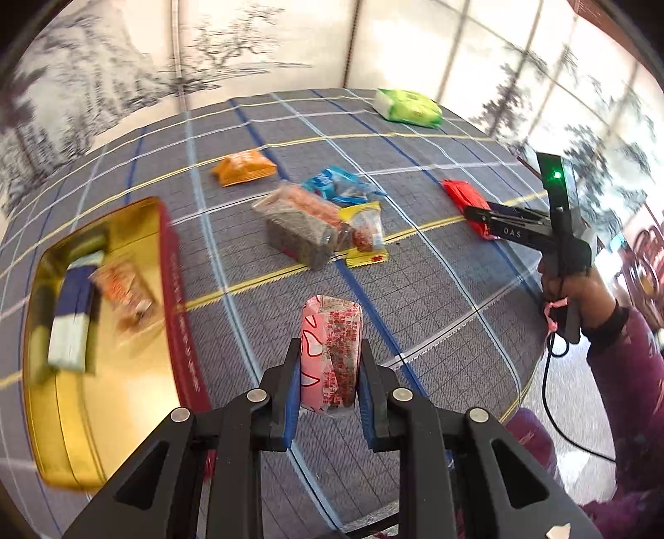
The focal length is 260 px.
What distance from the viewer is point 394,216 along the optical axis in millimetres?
277

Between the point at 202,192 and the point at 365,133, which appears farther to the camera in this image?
the point at 365,133

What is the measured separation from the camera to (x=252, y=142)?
0.338 metres

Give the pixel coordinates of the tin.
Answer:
[120, 414]

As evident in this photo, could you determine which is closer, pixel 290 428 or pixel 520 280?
pixel 290 428

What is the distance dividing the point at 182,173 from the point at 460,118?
29.44 inches

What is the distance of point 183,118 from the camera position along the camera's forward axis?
394 millimetres

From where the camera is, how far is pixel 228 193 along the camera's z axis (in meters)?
0.269

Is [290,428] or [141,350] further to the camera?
[141,350]

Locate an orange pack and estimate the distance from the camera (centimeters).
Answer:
(244, 167), 25.9 centimeters

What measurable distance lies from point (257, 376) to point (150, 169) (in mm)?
347

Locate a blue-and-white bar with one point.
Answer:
(72, 324)

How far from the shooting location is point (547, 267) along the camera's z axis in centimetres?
21.7

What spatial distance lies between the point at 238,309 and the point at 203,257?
67mm

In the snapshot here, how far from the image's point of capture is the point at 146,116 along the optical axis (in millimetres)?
438

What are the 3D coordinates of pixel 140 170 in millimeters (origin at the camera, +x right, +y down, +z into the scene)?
(-297, -174, 288)

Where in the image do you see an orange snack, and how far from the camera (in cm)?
(124, 290), 16.4 cm

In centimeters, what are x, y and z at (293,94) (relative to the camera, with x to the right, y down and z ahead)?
(-8.8, -45.1, 49.0)

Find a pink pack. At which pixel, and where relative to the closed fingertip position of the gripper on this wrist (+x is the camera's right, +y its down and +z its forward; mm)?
[330, 353], offset (0, -8, -36)

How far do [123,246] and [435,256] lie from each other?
339mm

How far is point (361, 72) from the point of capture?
61.7 cm

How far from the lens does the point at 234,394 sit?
161mm
